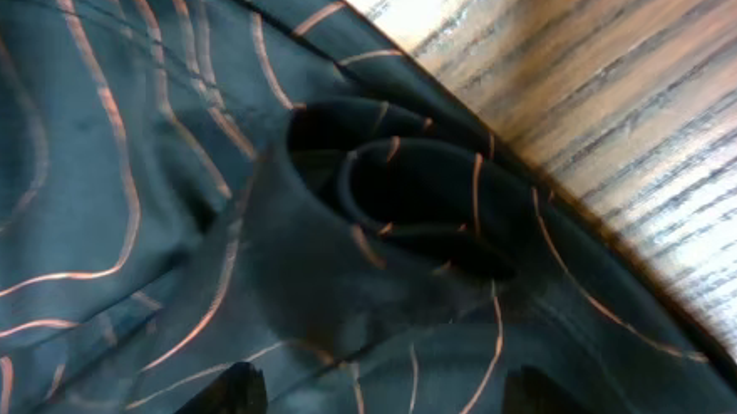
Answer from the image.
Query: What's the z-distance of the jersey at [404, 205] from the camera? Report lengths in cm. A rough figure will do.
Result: approximately 11 cm
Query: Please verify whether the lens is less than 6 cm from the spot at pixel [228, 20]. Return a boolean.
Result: false
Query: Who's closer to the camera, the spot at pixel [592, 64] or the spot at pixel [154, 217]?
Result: the spot at pixel [592, 64]
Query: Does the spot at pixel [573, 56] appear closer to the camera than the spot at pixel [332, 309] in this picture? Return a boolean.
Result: true
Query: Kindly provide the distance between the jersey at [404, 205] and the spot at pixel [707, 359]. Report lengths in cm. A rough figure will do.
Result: approximately 7 cm
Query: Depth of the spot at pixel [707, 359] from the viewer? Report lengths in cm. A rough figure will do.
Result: approximately 11 cm
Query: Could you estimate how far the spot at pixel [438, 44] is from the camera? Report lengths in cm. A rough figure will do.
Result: approximately 9 cm
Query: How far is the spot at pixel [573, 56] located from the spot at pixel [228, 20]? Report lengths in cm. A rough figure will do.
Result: approximately 6 cm
